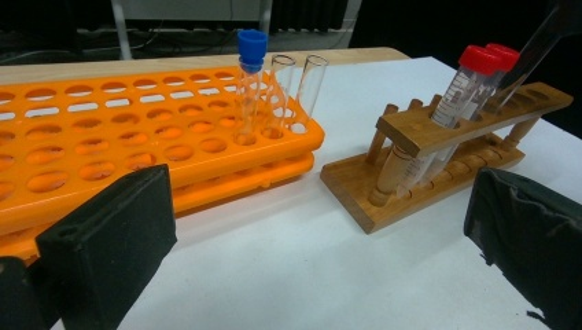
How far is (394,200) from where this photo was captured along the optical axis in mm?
240

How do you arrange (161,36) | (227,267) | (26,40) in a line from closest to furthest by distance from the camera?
1. (227,267)
2. (26,40)
3. (161,36)

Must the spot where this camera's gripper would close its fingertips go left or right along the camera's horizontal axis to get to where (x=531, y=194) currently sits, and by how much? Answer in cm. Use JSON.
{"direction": "right", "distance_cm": 4.5}

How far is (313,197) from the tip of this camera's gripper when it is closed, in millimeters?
134

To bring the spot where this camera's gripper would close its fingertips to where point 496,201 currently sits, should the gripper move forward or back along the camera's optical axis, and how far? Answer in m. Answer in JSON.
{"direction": "back", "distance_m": 0.039}

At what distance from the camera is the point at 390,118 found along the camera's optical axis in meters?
0.191

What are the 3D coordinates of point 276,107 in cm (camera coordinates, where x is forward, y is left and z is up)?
(21.0, 1.0, 4.0)

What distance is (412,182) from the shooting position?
23.2 centimetres

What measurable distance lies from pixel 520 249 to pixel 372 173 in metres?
0.192

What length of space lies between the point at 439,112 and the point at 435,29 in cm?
111.9

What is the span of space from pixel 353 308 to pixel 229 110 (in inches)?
6.45

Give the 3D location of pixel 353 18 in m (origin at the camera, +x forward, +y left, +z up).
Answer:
(2.625, -0.552, 1.300)

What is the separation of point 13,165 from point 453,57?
1.238 m

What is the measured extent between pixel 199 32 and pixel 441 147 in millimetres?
2205

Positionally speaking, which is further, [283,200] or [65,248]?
[283,200]

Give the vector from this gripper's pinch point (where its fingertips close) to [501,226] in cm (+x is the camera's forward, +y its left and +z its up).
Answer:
(-4.1, -4.2, -0.7)

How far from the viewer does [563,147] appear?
0.393m

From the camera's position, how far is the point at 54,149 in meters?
0.174

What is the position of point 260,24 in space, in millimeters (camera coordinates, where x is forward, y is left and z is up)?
(1708, 178, 813)

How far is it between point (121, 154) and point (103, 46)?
6.350ft

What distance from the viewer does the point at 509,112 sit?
23.5 cm

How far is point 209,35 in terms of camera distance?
205.1cm

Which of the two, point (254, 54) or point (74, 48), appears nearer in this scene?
point (254, 54)

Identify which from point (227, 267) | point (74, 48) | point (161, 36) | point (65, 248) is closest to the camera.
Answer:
point (65, 248)

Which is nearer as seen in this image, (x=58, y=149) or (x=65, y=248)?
(x=65, y=248)

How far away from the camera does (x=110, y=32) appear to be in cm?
183.7

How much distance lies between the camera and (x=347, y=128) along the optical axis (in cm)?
33.4
